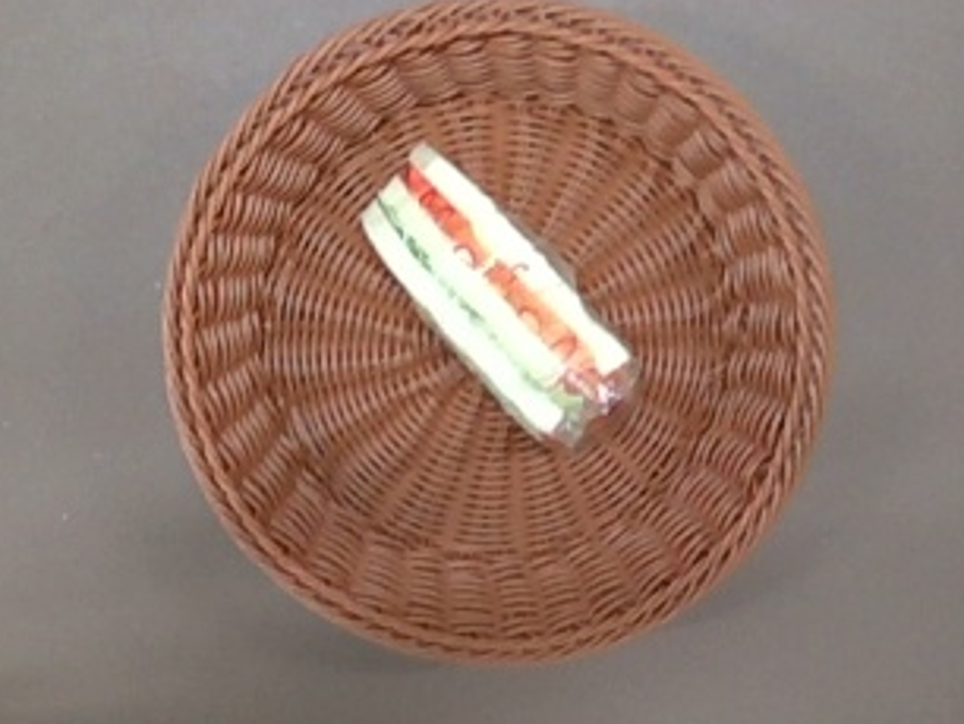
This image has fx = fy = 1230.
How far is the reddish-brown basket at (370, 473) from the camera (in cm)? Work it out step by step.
True span ≈ 28.8 cm
Edge pixels: (165, 328), (826, 328)
Span in the image = 826 − 165 = 661 px
Depth = focal length × true span ÷ span in the image = 1230 × 28.8 ÷ 661 = 53.6 cm
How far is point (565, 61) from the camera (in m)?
0.518
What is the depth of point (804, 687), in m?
0.636
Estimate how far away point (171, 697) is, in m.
0.626
